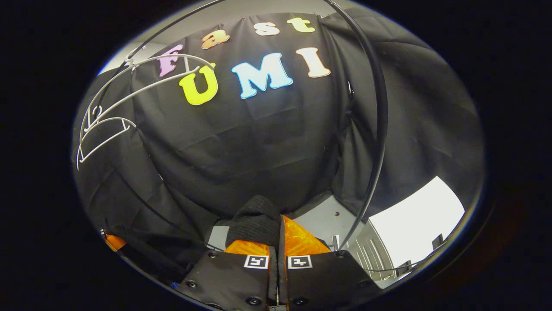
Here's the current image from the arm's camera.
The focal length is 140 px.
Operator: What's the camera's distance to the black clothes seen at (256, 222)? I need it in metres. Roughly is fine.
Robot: About 0.11 m.
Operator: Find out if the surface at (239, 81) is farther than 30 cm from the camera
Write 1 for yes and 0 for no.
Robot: 1
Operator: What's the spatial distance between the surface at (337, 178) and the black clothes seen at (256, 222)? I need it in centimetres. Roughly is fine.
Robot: About 111 cm.
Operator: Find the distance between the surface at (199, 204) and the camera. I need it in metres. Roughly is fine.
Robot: About 0.98 m.
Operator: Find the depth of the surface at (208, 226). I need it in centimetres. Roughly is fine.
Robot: About 103 cm.
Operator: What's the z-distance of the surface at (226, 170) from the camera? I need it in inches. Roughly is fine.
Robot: About 35 in.
